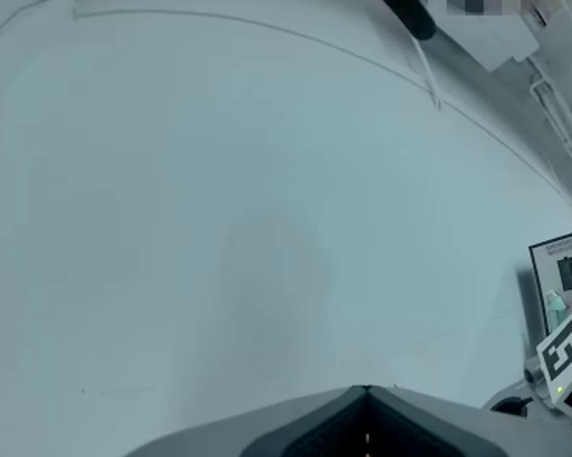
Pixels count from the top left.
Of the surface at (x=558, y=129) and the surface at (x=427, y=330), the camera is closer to the surface at (x=427, y=330).
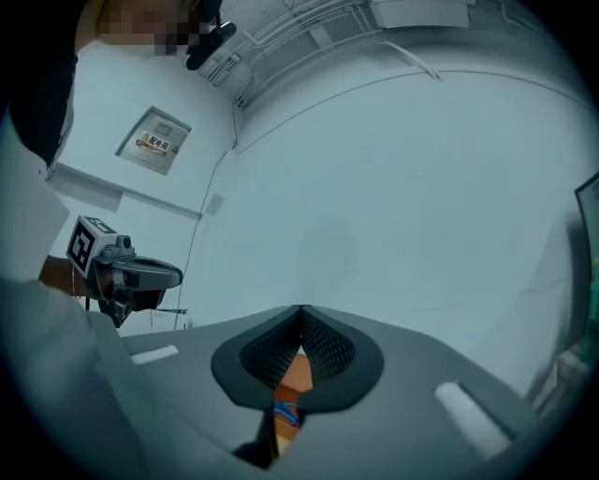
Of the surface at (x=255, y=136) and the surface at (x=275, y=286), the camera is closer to the surface at (x=275, y=286).
